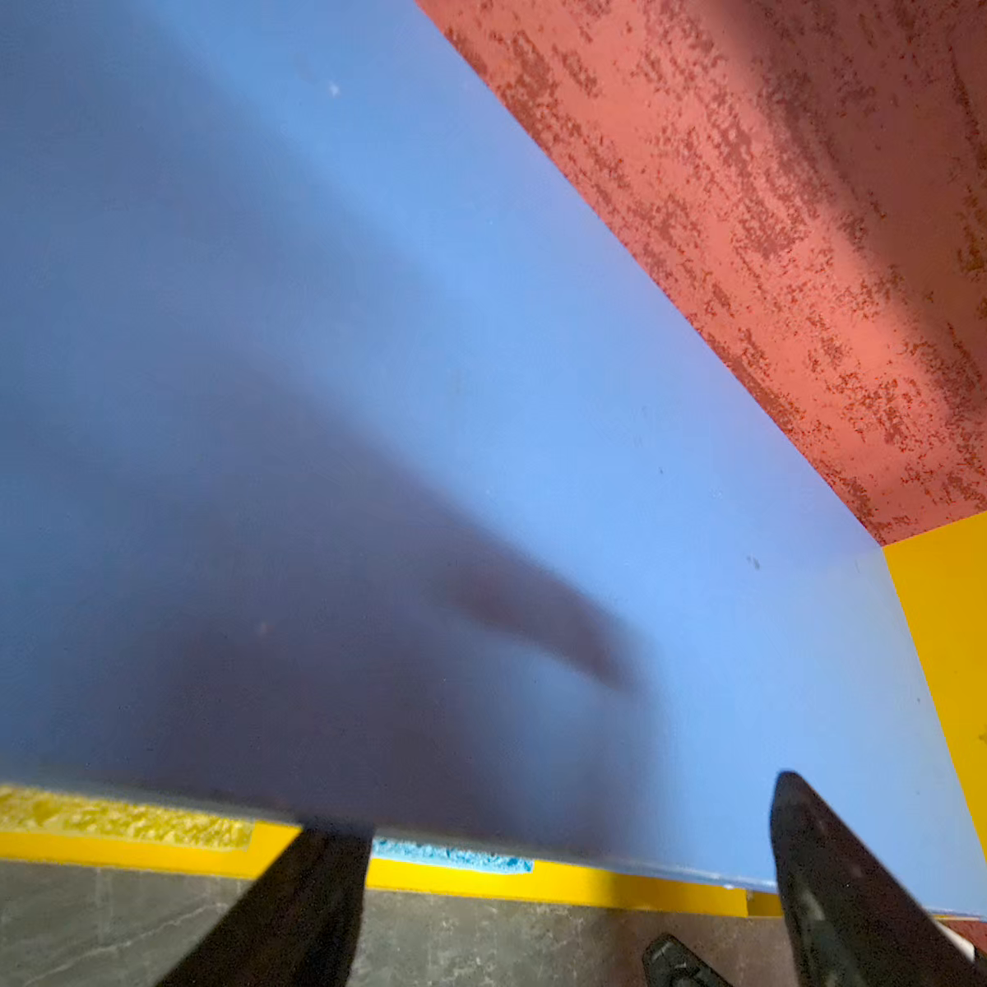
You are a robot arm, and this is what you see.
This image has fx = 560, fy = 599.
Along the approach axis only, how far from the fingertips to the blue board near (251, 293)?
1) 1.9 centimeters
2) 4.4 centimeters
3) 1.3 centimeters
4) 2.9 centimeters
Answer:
4)
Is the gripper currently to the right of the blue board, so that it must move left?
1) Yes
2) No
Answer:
1)
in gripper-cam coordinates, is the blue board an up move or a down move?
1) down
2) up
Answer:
2)
